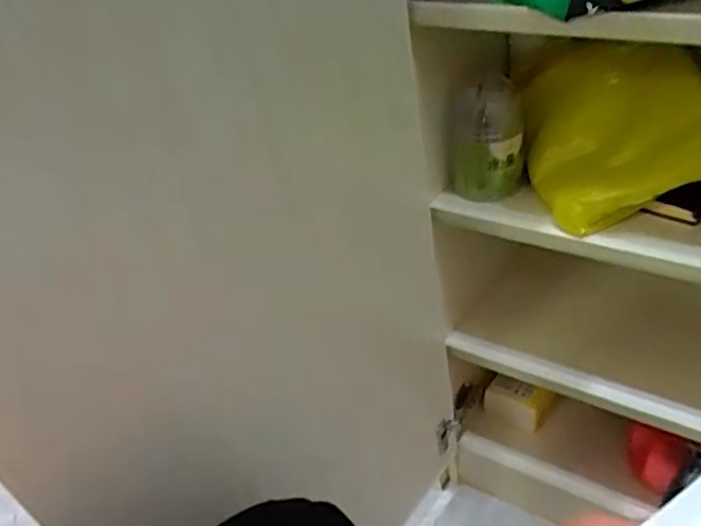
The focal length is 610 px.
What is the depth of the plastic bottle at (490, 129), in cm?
66.2
